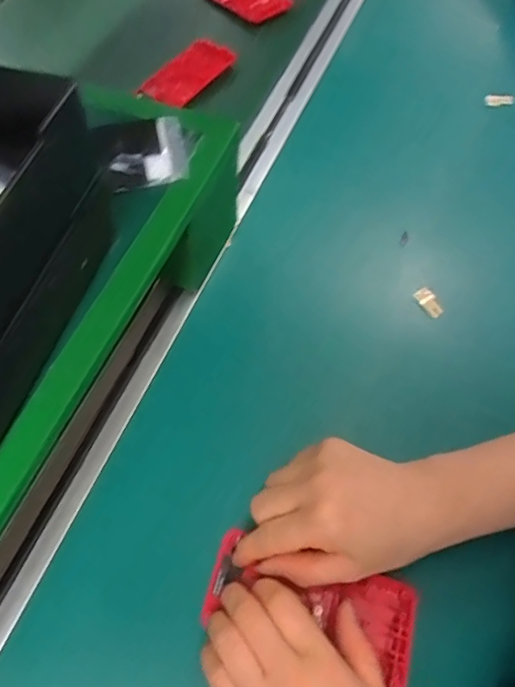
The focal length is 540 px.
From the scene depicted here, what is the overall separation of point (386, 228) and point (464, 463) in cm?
79.8

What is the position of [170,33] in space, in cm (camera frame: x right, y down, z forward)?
(-16.9, -57.9, 99.4)

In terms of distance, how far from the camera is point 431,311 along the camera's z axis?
18.06 inches

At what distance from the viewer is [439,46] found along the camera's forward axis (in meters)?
0.81

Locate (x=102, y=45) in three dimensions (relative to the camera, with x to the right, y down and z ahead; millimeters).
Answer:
(-289, -543, 956)

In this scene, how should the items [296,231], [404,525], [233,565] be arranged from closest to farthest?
[404,525] < [233,565] < [296,231]

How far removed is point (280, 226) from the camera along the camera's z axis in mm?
1105

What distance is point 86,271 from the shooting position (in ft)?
1.03

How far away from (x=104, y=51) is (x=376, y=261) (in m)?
0.66

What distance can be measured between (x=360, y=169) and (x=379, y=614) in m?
0.84

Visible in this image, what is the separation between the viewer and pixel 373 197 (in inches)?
41.16

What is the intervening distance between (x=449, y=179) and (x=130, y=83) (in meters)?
0.61

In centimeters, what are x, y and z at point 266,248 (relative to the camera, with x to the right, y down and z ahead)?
(1.0, -19.5, 112.8)

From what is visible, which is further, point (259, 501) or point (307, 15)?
point (307, 15)

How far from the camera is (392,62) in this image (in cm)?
84.7

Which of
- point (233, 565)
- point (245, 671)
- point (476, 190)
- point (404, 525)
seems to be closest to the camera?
point (245, 671)

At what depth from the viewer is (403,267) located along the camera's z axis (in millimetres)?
1122

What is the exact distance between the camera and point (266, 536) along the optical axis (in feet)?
1.07

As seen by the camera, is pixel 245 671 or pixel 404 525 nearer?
pixel 245 671

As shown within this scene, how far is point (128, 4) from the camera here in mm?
924

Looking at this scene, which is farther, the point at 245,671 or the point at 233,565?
the point at 233,565

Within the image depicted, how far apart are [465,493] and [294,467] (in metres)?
0.10

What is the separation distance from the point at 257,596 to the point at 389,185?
2.868 ft
